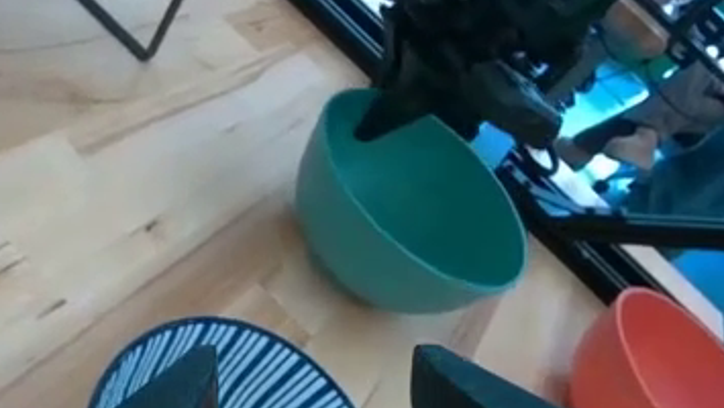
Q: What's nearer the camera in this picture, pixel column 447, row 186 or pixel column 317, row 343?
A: pixel column 317, row 343
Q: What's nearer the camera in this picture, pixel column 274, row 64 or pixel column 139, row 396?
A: pixel column 139, row 396
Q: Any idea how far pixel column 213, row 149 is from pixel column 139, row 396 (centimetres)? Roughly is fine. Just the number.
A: 36
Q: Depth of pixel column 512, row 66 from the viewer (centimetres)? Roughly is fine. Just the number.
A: 41
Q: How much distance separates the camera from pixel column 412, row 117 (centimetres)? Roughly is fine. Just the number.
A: 44
